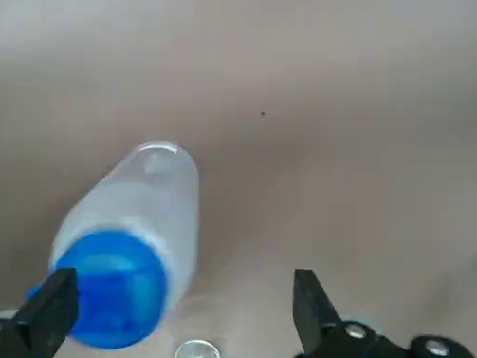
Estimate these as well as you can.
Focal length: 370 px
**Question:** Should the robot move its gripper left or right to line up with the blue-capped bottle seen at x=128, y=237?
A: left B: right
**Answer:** A

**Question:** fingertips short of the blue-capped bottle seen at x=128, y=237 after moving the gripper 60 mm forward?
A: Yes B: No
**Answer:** B

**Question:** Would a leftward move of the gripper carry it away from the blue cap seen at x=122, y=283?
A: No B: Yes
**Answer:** A

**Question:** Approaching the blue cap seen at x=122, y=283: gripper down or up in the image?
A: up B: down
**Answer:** B

